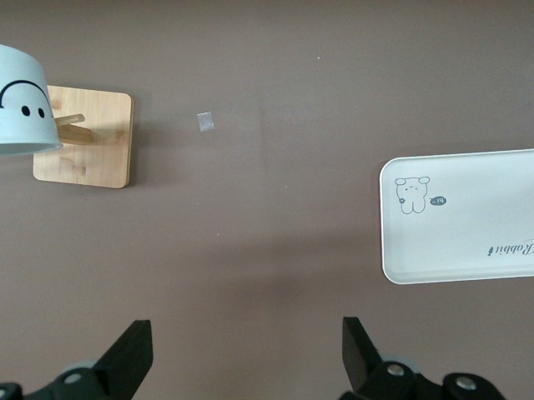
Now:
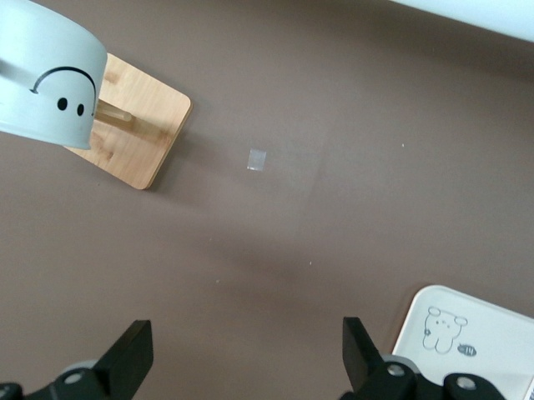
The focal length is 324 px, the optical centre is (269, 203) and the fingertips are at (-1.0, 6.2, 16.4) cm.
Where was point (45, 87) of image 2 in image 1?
[7, 101]
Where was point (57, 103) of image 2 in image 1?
[22, 111]
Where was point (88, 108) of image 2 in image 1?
[46, 110]
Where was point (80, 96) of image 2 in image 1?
[36, 101]
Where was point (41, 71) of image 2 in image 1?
out of view
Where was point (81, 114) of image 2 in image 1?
[43, 116]
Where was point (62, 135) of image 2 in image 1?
[35, 135]
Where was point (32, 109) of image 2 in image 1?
[5, 121]
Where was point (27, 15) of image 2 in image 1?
out of view
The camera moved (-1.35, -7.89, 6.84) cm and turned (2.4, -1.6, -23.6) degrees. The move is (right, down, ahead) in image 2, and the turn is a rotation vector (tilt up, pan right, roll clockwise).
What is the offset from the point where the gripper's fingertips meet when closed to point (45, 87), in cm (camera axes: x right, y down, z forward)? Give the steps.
Match in image 1: (7, 101)
Lens distortion: small
Corrected for the turn = (7, 101) rotated by (-2.4, 1.6, 23.6) degrees = (83, 27)
Shift in y = 27 - 87 = -60 px
Pixels from centre = 27 - 203 = -176 px
Depth = (focal length · move down - pixels from centre · move ahead) / shift = (324 · (-7.89) - (-176) · 6.84) / (-60) = (-2556.36 - (-1203.84)) / (-60) = -1352.52 / (-60) = 22.5 cm
Right of the camera ≈ -15.8 cm
Down from the camera ≈ -8.1 cm
From the fingertips = (right, down, depth) - fingertips = (-15.8, -8.1, 22.5) - (-1.0, 6.2, 16.4) = (-14.8, -14.3, 6.1) cm
If I closed now, would that point be between the fingertips? no
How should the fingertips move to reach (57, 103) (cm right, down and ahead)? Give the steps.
Match in image 1: (22, 111)
Lens distortion: small
Corrected for the turn = (22, 111) rotated by (-2.4, 1.6, 23.6) degrees = (92, 41)
Shift in y = 41 - 103 = -62 px
Pixels from centre = 41 - 203 = -162 px
Depth = (focal length · move down - pixels from centre · move ahead) / shift = (324 · (-7.89) - (-162) · 6.84) / (-62) = (-2556.36 - (-1108.08)) / (-62) = -1448.28 / (-62) = 23.4 cm
Right of the camera ≈ -15.5 cm
Down from the camera ≈ -7.3 cm
From the fingertips = (right, down, depth) - fingertips = (-15.5, -7.3, 23.4) - (-1.0, 6.2, 16.4) = (-14.5, -13.5, 7.0) cm
If I closed now, would that point be between the fingertips? no
